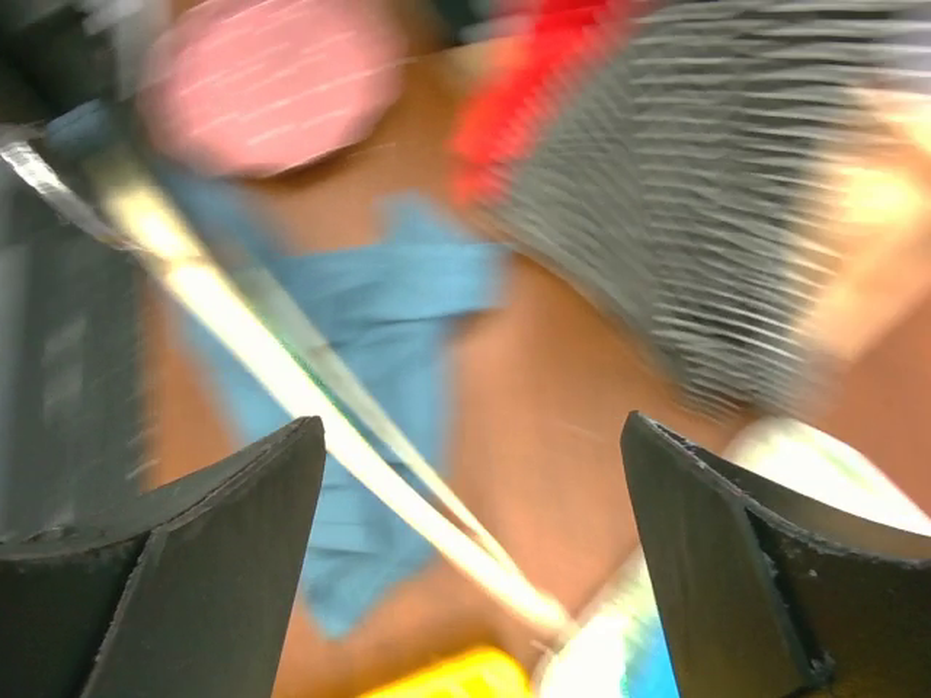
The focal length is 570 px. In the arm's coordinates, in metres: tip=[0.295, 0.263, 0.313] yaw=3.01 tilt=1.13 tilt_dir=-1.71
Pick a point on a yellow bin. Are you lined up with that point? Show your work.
Yellow bin: at (483, 672)
Where the gripper would land if it went straight down: (468, 479)
Gap right in the picture ~ 0.010 m
Gap up in the picture ~ -0.122 m
Picture right, in the arm's axes = (cos(yaw), sin(yaw)) = (cos(3.01), sin(3.01)) = (-0.991, 0.131)
Picture up, in the arm's axes = (-sin(yaw), cos(yaw)) = (-0.131, -0.991)
Move = gap right * picture right + gap up * picture up = 0.010 * (-0.991, 0.131) + (-0.122) * (-0.131, -0.991) = (0.006, 0.122) m
Target = tip + move = (0.295, 0.263) + (0.006, 0.122) = (0.301, 0.385) m
Length of the move = sqrt(0.006**2 + 0.122**2) = 0.122 m
Lined up (within 0.02 m)? 0.122 >= 0.02, so no
